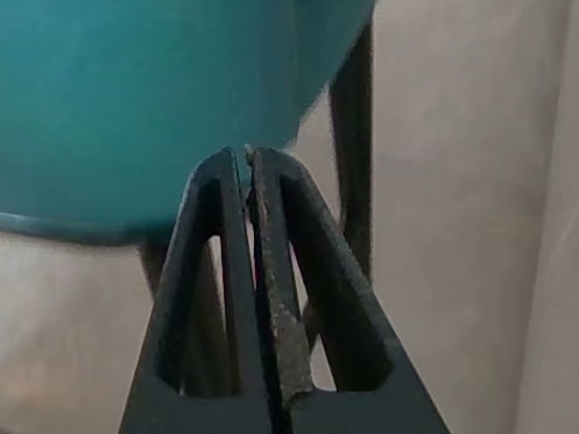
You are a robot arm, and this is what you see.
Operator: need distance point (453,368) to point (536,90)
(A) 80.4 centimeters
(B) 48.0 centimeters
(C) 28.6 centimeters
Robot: B
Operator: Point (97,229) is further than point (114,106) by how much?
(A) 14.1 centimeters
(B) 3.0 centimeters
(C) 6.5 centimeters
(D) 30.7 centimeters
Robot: C
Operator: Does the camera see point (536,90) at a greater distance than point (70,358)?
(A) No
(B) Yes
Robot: B
